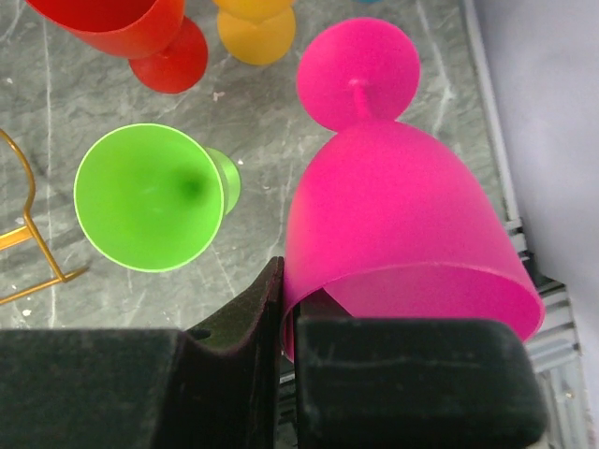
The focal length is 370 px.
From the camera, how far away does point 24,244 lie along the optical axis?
0.361 m

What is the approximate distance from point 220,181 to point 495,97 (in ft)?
1.192

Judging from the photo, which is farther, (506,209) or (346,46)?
(506,209)

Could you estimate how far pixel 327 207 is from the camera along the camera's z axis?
113 millimetres

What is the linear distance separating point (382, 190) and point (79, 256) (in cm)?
36.5

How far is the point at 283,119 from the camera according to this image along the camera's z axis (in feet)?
1.208

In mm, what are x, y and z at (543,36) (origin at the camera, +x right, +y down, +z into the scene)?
(221, -173, 339)

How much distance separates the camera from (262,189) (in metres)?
0.376

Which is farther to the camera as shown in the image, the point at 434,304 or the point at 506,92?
the point at 506,92

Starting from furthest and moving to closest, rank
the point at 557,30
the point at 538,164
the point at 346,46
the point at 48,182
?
the point at 538,164, the point at 48,182, the point at 557,30, the point at 346,46

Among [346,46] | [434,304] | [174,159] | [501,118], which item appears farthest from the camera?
[501,118]

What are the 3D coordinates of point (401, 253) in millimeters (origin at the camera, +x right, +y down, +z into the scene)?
(23, 8, 90)

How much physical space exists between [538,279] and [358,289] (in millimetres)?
392

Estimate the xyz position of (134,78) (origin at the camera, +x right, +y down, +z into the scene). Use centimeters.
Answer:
(-16.5, -13.7, 34.9)

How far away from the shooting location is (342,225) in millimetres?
103

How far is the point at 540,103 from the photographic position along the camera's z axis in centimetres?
36.8

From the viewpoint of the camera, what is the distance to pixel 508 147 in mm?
431

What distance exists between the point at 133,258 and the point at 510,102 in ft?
1.343

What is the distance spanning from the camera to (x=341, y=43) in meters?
0.184

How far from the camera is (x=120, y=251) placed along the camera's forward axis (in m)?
0.217

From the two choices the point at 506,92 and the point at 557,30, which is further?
the point at 506,92

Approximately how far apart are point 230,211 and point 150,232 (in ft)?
0.421

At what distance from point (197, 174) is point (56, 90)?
0.171 m
